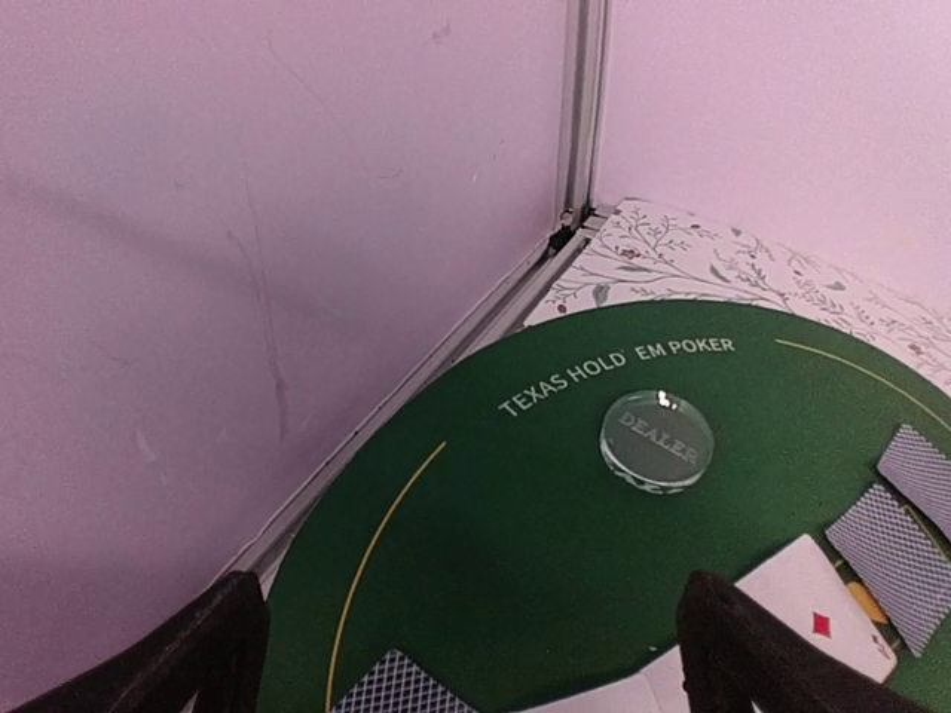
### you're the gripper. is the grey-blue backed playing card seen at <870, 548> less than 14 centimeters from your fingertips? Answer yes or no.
No

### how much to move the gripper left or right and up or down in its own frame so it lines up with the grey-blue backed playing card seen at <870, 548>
Right 20.4 centimeters, then down 8.7 centimeters

